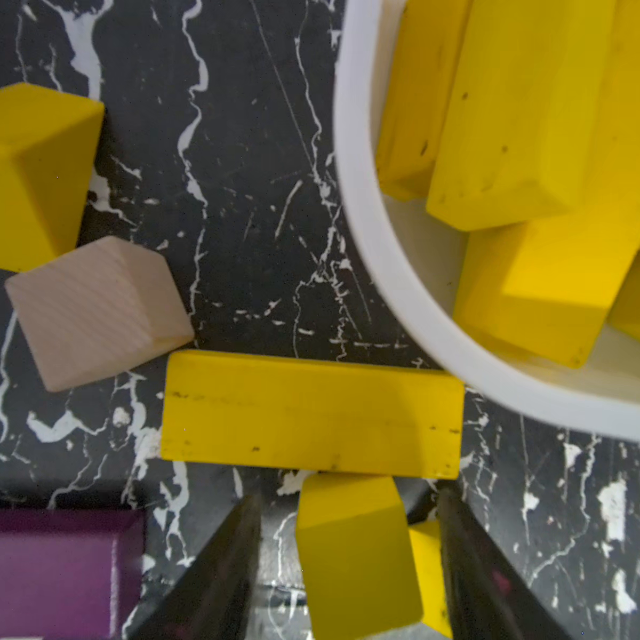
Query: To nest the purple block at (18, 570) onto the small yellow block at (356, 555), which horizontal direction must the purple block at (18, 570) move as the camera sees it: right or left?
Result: right
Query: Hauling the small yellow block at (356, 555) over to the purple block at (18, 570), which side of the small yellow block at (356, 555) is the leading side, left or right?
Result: left
